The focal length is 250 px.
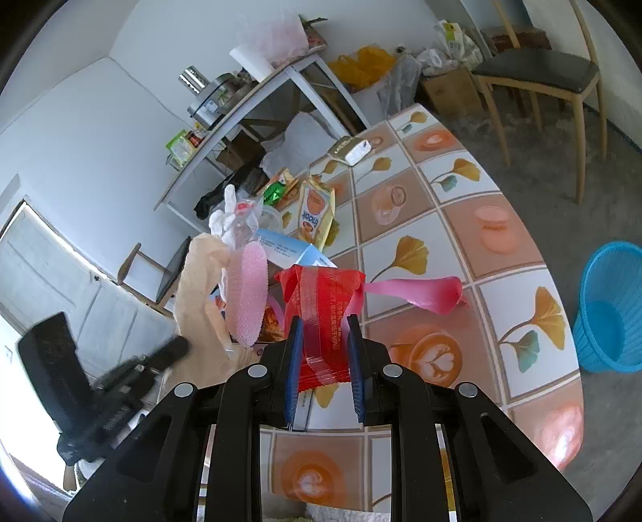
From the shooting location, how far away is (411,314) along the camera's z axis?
0.606 ft

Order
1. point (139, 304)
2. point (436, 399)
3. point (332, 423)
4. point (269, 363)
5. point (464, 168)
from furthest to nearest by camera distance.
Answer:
1. point (139, 304)
2. point (464, 168)
3. point (332, 423)
4. point (269, 363)
5. point (436, 399)

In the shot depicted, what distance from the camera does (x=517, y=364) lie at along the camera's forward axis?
0.372 ft

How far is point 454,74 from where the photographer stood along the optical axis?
2.824 ft

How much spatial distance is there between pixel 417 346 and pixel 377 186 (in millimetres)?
222

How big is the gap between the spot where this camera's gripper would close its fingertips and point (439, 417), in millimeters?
76

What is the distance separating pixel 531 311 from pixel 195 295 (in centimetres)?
26.7

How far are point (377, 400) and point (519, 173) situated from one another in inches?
39.16

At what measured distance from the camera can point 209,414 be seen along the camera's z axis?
64mm

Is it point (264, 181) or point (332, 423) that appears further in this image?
point (264, 181)

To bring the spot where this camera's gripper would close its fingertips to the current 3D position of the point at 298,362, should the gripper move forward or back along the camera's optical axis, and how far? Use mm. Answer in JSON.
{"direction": "back", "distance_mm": 28}

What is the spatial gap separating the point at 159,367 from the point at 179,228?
1972 millimetres

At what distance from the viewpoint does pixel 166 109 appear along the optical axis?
5.884ft

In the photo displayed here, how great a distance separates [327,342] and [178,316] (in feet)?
0.481

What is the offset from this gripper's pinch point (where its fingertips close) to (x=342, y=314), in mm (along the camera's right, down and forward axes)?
(7, -10, 3)

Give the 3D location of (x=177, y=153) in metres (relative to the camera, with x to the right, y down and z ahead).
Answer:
(-0.847, -0.628, 1.114)

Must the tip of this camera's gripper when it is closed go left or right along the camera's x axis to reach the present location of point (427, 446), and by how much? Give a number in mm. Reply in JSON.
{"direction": "right", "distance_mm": 25}

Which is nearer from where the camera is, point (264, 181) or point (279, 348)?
point (279, 348)

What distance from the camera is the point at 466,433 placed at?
0.161 ft

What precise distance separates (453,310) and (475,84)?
4.773 ft

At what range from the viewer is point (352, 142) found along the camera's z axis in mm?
394

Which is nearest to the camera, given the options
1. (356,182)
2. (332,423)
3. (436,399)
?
(436,399)

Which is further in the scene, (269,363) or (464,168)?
(464,168)

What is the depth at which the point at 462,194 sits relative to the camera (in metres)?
0.220

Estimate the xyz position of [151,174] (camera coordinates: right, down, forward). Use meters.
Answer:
(-1.504, -0.776, 1.618)

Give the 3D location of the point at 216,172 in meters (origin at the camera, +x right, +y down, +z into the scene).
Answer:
(-0.853, -0.711, 1.676)

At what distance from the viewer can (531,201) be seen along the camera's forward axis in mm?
591
